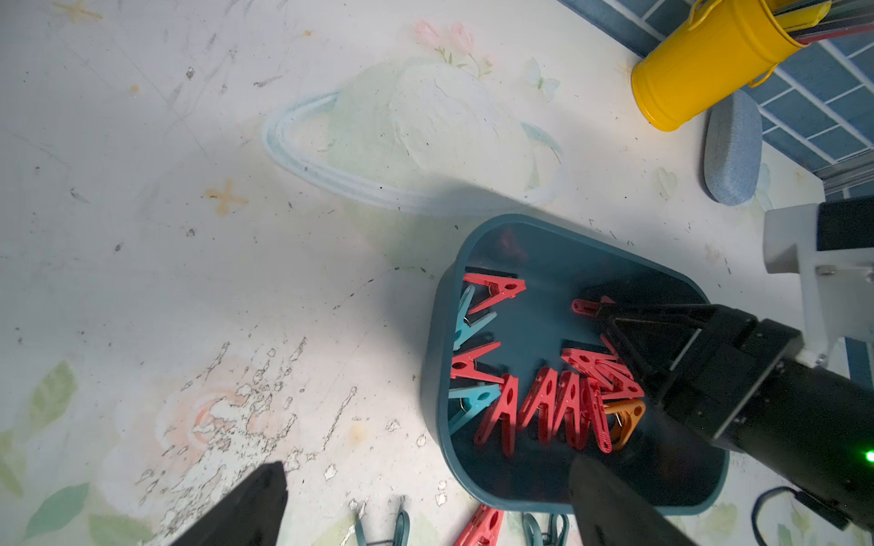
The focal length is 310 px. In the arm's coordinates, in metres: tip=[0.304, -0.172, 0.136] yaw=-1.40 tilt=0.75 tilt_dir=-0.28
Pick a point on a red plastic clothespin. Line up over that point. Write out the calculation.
Red plastic clothespin: at (502, 410)
Going straight down, the gripper lands at: (359, 402)
Error right in the picture ~ 0.103 m
Error up in the picture ~ -0.009 m
Picture right, in the arm's axes = (cos(yaw), sin(yaw)) = (cos(-1.40), sin(-1.40)) = (0.170, -0.985)
Picture up, in the arm's axes = (-sin(yaw), cos(yaw)) = (0.985, 0.170)
Move = error right * picture right + error up * picture up = 0.103 * (0.170, -0.985) + (-0.009) * (0.985, 0.170) = (0.009, -0.103) m
New position = tip + move = (0.304, -0.172) + (0.009, -0.103) = (0.313, -0.275) m
Length of the move = sqrt(0.009**2 + (-0.103)**2) = 0.103 m
Lined up before moving (within 0.02 m)? 0.103 >= 0.02, so no
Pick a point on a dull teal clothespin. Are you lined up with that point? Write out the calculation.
Dull teal clothespin: at (478, 396)
Going straight down, the gripper lands at: (359, 402)
Error right in the picture ~ 0.085 m
Error up in the picture ~ 0.002 m
Picture right, in the arm's axes = (cos(yaw), sin(yaw)) = (cos(-1.40), sin(-1.40)) = (0.170, -0.985)
Picture up, in the arm's axes = (-sin(yaw), cos(yaw)) = (0.985, 0.170)
Move = error right * picture right + error up * picture up = 0.085 * (0.170, -0.985) + 0.002 * (0.985, 0.170) = (0.016, -0.083) m
New position = tip + move = (0.304, -0.172) + (0.016, -0.083) = (0.320, -0.255) m
Length of the move = sqrt(0.016**2 + (-0.083)**2) = 0.085 m
Lined up (within 0.02 m)? 0.085 >= 0.02, so no
